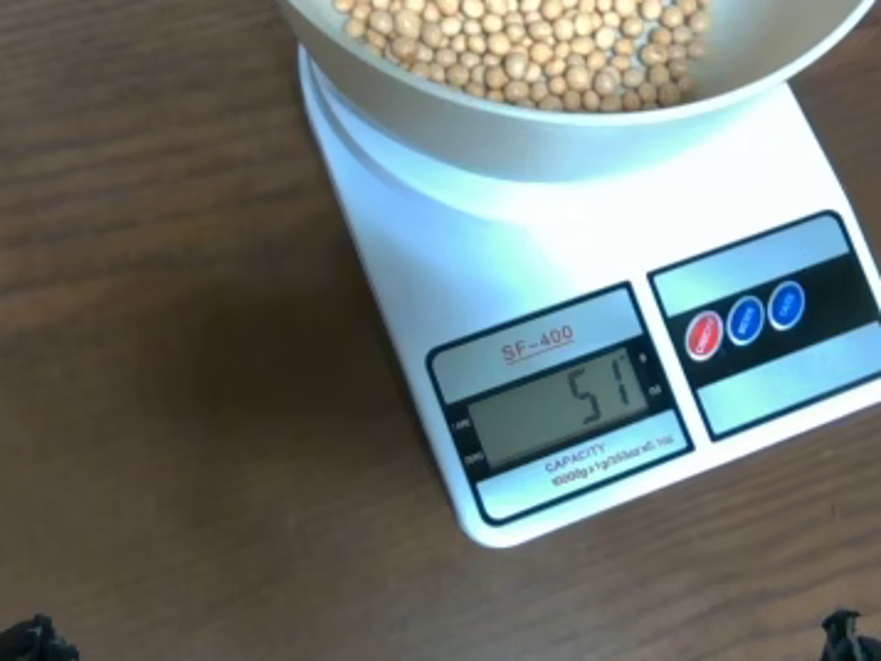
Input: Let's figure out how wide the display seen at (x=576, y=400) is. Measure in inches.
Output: 0.8
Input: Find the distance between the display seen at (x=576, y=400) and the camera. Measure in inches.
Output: 9.4
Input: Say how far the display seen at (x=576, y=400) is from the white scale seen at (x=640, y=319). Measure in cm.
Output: 3.2
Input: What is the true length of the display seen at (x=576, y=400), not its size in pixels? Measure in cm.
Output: 5.0
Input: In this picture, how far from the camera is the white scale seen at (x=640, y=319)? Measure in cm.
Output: 24.4
